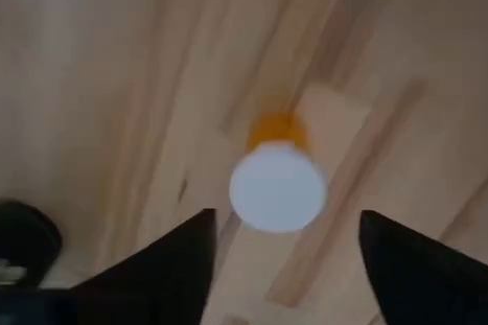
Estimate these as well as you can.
what's the side-to-side gap from the fingers to the orange bottle @ (277, 182)
Report lengths in cm. Tell me briefly.

Close to 0.4 centimeters left.

What's the approach distance from the fingertips to the orange bottle @ (277, 182), in cm? Tell me briefly.

About 4.1 centimeters, forward only.

